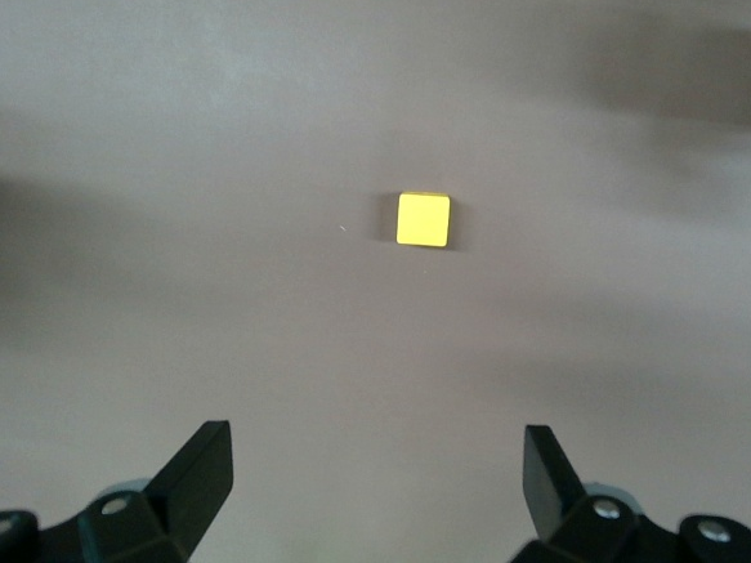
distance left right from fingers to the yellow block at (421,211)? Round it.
Right by 0.02 meters.
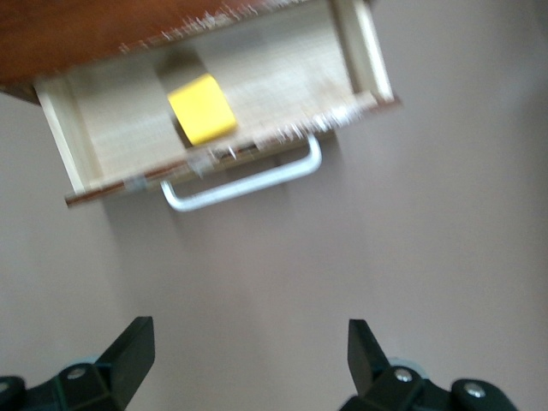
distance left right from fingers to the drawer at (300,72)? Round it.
Right by 0.04 meters.
